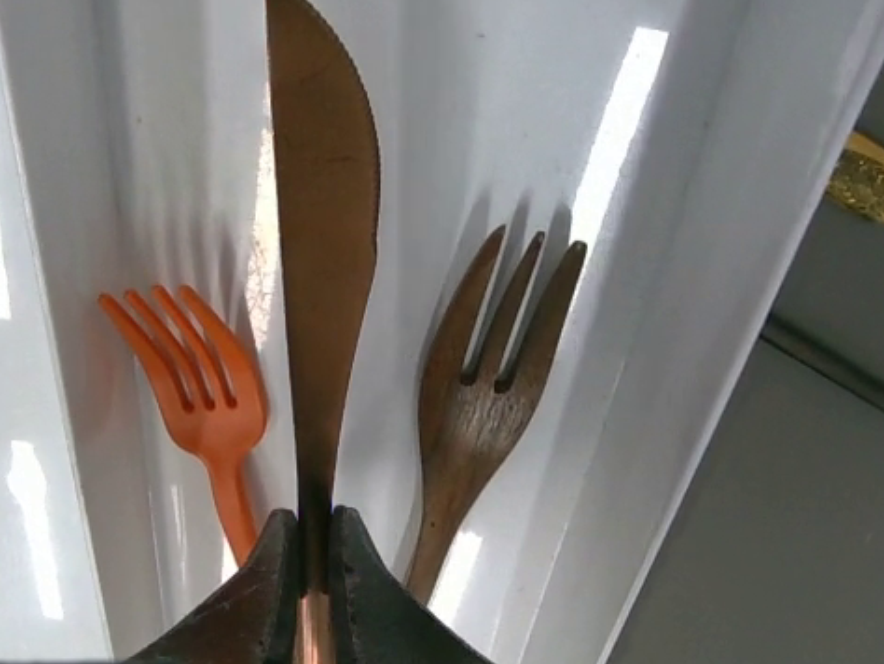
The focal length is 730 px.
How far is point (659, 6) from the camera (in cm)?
10.6
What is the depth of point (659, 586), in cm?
18.4
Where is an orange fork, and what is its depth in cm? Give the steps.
Location: (207, 385)
Endpoints: (167, 431), (260, 383)
Apparent size = √((260 − 167)² + (431 − 383)²) = 105 px
Real size ≈ 2.1 cm
Depth = focal length × real size / apparent size = 730 × 2.1 / 105 = 14.6 cm
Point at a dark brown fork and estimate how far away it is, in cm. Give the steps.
Location: (476, 409)
Endpoints: (420, 395), (523, 429)
Apparent size = √((523 − 420)² + (429 − 395)²) = 108 px
Real size ≈ 2.3 cm
Depth = focal length × real size / apparent size = 730 × 2.3 / 108 = 15.5 cm
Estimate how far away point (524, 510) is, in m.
0.169
